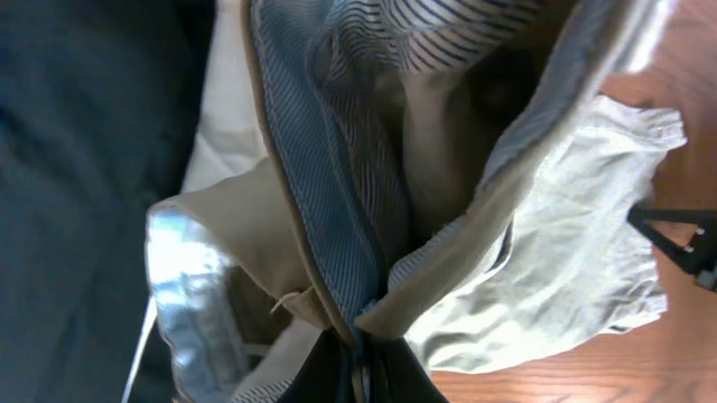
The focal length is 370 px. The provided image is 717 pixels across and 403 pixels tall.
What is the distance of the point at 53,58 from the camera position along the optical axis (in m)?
0.18

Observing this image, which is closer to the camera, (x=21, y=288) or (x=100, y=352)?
(x=21, y=288)

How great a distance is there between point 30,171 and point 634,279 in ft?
1.86

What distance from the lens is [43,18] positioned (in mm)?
178

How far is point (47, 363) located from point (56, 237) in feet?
0.26

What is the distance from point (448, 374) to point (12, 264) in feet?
1.11

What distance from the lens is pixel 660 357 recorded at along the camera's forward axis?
47.4 centimetres

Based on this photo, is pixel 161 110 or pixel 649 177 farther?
pixel 649 177

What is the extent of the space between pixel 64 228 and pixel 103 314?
2.27 inches

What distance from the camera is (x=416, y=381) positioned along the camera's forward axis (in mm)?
59

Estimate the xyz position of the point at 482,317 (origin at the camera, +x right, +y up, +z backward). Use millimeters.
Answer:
(117, -111, -351)

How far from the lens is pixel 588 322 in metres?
0.41

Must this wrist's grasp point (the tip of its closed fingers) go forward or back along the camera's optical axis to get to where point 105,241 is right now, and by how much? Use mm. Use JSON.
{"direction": "forward", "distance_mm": 112}

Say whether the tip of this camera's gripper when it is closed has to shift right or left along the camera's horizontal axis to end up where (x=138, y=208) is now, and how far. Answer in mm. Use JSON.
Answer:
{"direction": "left", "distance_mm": 130}

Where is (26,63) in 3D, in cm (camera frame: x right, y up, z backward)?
(-16.6, 6.9, -17.8)

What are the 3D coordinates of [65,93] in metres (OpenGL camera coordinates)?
(-0.153, 0.056, -0.185)

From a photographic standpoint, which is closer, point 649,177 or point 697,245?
point 697,245

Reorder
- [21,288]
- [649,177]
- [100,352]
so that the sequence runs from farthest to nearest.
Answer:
[649,177]
[100,352]
[21,288]

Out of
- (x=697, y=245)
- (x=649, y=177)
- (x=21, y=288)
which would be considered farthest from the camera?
(x=649, y=177)

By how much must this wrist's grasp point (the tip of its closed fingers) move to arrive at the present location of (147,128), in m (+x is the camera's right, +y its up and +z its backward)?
(-0.122, 0.076, -0.112)

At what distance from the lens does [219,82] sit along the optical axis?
0.779ft

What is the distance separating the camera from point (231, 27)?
23.6 cm

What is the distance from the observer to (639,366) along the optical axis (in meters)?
0.46

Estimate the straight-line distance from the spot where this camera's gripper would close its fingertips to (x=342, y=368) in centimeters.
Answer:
3.1

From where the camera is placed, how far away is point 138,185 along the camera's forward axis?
0.21 meters

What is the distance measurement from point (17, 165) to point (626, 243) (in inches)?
21.59

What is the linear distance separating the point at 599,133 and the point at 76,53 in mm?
454
